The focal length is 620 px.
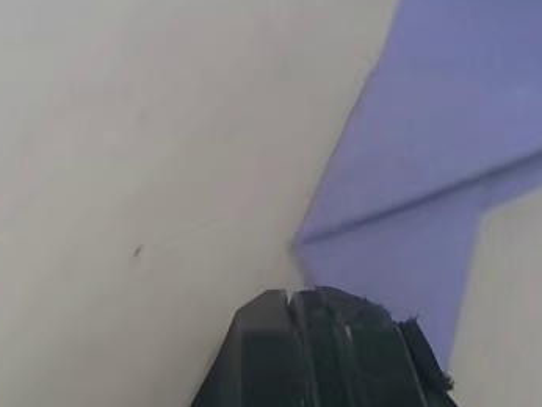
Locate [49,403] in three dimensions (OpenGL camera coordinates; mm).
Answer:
(-32, -29, -86)

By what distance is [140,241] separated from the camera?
103 millimetres

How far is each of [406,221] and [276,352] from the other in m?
0.045

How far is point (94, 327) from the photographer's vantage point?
0.093 metres

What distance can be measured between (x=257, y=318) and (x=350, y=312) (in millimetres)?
12

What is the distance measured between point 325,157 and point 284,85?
0.063ft

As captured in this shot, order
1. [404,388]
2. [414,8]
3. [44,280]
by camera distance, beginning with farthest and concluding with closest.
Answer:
1. [414,8]
2. [44,280]
3. [404,388]

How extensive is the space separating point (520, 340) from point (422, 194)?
0.095ft

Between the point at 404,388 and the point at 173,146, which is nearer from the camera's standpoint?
the point at 404,388

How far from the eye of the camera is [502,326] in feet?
0.328

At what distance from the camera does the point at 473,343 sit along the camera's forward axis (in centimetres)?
9.8

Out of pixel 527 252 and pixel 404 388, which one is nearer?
pixel 404 388

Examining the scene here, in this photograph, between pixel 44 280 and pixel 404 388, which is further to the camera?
pixel 44 280

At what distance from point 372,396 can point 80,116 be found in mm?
78

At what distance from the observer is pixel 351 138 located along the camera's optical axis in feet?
0.375

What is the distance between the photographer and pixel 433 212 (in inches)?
4.20

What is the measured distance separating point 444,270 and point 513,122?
3.3cm

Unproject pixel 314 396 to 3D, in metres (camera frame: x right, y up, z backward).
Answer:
(0.004, -0.020, -0.062)

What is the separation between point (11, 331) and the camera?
92 millimetres

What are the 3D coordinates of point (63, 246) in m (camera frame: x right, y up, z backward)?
(-0.034, -0.007, -0.101)

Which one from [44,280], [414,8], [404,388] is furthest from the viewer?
[414,8]

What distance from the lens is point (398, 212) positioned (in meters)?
0.106

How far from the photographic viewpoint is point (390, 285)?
0.327 ft
